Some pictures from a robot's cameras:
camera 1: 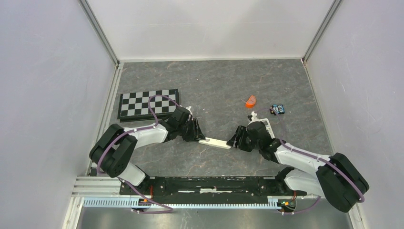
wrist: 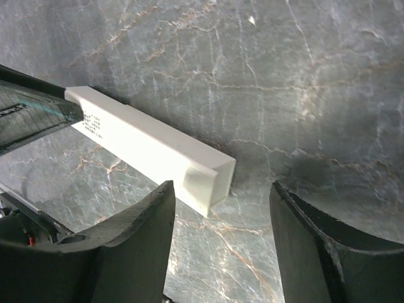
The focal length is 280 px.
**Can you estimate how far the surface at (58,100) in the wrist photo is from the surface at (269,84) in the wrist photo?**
14.9 centimeters

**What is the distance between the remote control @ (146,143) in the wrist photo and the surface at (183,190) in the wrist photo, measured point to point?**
3.8 centimeters

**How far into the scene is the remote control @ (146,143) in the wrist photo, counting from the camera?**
17.4 centimeters

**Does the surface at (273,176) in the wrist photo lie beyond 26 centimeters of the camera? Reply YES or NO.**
NO

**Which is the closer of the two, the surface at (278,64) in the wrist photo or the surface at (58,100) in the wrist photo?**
the surface at (278,64) in the wrist photo

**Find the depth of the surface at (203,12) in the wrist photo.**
15.1 centimeters

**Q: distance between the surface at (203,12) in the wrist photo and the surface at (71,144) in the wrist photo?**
21.1 centimeters

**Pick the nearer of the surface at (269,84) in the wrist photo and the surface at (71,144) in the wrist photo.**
the surface at (269,84) in the wrist photo

